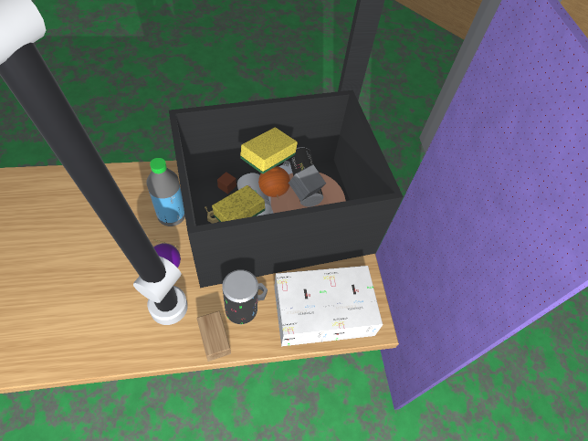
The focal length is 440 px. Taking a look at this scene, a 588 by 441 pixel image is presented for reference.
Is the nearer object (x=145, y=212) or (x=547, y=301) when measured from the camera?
(x=547, y=301)

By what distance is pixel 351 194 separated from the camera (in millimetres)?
1069

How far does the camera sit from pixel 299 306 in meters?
0.854

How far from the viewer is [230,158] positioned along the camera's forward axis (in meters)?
1.048

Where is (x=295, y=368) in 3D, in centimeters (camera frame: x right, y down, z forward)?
(0.6, 56.9, 168.4)

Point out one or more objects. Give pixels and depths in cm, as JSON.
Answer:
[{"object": "sponge", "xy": [268, 150], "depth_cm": 91.2}, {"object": "cube", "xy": [226, 183], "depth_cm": 104.3}, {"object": "bottle", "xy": [165, 194], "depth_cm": 90.5}, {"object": "block", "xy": [307, 183], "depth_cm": 89.4}]

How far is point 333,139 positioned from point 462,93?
0.317 metres

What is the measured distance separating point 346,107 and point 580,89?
1.507 ft

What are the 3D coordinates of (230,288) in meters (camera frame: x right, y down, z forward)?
(-0.116, 0.124, 0.803)

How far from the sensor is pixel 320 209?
2.611 ft

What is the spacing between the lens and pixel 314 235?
2.831 feet

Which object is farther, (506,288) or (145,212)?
(145,212)

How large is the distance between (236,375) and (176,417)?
0.811 feet

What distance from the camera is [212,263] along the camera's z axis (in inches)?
33.59

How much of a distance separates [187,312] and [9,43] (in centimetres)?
60.2

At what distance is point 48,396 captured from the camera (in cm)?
156.1

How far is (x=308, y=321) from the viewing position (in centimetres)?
83.8
